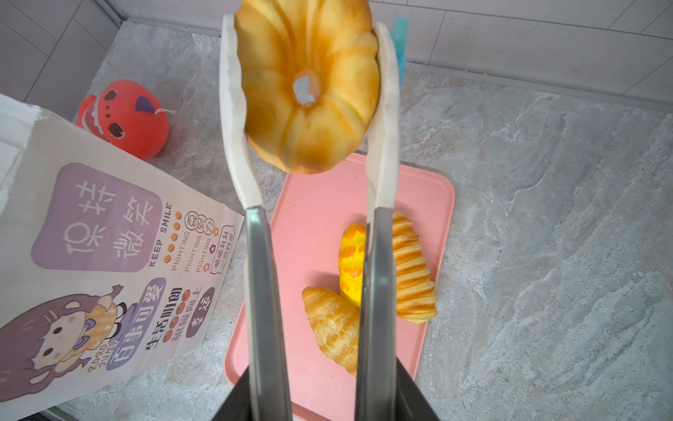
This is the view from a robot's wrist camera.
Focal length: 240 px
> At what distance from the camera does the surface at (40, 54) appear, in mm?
490 mm
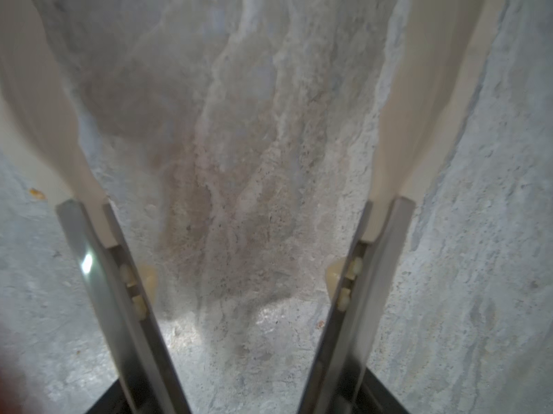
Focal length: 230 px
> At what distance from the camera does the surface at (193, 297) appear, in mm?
104 mm
